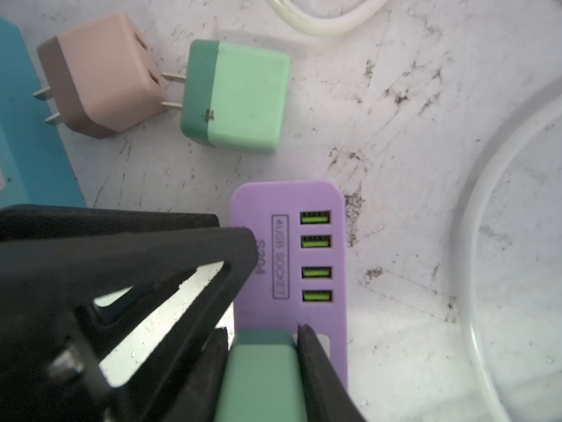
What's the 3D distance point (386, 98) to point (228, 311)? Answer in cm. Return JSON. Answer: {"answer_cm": 13.9}
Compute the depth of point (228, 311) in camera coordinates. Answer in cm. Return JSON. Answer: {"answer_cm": 13.5}
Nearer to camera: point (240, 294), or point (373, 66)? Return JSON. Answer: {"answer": "point (240, 294)"}
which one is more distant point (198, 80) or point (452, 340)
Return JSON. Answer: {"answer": "point (452, 340)"}
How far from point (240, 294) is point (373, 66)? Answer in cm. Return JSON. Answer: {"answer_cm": 12.6}
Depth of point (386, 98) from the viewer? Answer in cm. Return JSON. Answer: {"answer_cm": 12.9}
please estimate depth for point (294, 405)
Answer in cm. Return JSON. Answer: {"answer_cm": 6.5}
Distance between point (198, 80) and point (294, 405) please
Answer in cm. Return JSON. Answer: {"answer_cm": 11.5}
